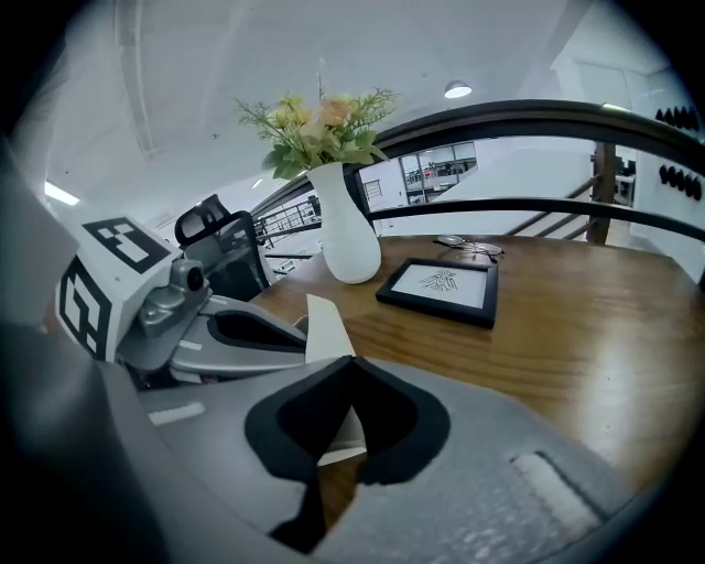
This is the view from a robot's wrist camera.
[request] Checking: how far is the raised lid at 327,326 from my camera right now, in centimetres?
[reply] 14.9 centimetres
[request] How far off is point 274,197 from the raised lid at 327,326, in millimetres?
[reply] 904 millimetres
